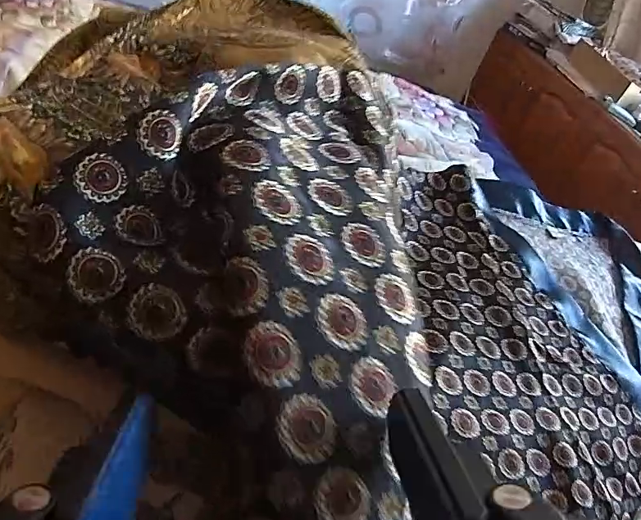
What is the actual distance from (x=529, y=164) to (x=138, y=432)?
80.70 inches

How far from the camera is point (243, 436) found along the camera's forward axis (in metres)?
0.111

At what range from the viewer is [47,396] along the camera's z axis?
0.147 meters

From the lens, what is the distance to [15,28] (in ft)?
2.736

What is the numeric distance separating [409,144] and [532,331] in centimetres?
92.9

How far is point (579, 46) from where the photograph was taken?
1703 millimetres

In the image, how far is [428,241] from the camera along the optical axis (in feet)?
0.971

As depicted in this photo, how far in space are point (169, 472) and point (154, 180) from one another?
0.278ft

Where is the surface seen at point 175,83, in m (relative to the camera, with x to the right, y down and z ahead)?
(-0.067, -0.084, 0.221)

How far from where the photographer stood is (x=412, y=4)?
189.7cm

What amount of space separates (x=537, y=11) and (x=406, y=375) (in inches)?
90.04

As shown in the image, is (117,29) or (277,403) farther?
(117,29)

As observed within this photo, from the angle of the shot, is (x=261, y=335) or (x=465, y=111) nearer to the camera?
(x=261, y=335)

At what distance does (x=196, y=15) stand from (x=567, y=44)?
79.26 inches

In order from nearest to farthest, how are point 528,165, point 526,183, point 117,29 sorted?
1. point 117,29
2. point 526,183
3. point 528,165

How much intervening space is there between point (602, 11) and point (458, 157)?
1.489 metres

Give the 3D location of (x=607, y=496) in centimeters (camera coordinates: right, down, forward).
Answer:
(14.8, 11.8, 20.4)

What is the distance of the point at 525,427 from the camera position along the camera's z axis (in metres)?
0.221

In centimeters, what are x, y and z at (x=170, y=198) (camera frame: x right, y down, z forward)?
(-4.1, -1.7, 13.3)

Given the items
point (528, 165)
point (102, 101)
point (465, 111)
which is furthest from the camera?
point (528, 165)

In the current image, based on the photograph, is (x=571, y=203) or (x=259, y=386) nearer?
(x=259, y=386)

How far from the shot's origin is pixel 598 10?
189.7 centimetres

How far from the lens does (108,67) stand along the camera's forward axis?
0.680 feet
